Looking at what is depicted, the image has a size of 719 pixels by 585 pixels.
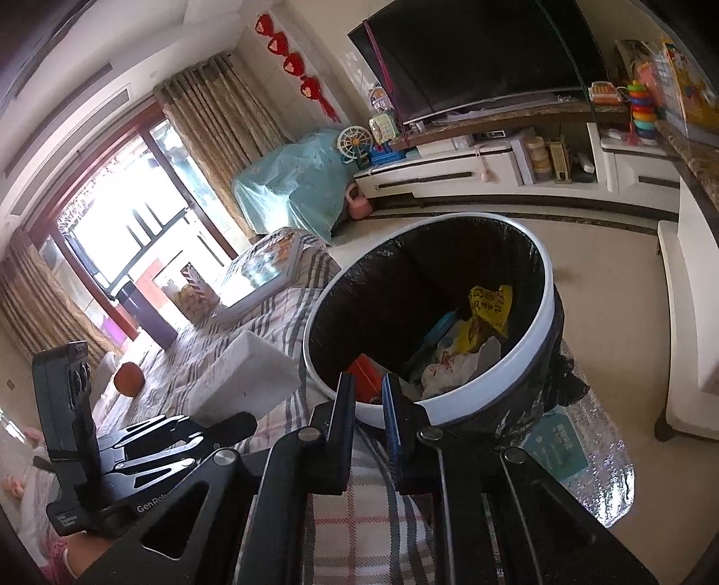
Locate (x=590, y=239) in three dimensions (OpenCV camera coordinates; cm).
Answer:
(81.9, -25.3, 73.6)

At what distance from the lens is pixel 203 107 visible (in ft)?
5.722

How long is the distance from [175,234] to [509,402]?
4.236 m

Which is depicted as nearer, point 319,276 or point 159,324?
point 319,276

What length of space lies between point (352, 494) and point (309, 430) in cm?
9.1

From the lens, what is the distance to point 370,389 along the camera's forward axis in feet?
0.685

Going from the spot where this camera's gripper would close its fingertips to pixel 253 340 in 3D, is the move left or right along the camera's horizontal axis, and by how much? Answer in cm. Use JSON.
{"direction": "left", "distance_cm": 7.1}

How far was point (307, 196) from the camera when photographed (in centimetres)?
169.6

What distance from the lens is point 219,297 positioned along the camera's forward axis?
58.5 centimetres

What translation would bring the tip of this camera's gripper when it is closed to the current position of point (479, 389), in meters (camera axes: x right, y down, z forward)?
(0.055, 0.003, -0.005)

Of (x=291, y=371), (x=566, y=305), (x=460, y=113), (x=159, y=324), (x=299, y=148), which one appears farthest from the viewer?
(x=299, y=148)

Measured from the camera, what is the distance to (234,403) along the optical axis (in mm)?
162

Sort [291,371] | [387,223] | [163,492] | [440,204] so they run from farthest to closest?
[387,223], [440,204], [291,371], [163,492]

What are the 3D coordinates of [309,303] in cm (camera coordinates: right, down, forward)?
(-6.2, -0.7, 30.2)

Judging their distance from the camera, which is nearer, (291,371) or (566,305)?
(291,371)

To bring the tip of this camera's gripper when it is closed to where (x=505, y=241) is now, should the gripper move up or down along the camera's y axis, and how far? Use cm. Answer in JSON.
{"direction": "up", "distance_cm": 9.4}

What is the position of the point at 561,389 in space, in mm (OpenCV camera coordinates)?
(136, 56, 152)

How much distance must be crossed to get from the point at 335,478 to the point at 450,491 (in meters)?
0.030

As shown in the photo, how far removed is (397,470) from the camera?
70 mm

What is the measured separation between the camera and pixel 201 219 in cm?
223.8

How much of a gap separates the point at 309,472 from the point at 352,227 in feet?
6.325

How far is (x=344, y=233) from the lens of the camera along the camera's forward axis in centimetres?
188.7

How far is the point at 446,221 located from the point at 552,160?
1.098 meters

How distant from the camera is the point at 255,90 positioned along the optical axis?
6.544ft

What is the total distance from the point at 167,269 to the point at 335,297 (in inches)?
17.77

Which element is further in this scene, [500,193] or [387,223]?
[387,223]

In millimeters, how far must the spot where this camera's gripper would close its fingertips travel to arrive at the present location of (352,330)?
142
